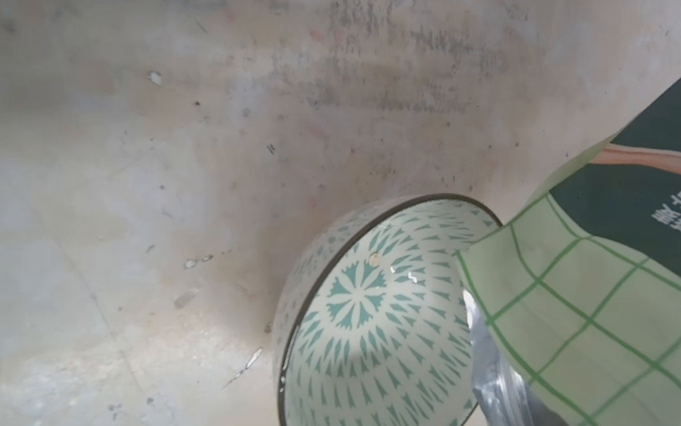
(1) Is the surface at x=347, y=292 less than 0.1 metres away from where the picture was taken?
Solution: no
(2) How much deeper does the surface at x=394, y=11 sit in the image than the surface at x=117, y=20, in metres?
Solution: roughly 0.047 metres
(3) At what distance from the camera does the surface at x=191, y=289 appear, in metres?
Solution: roughly 0.182 metres
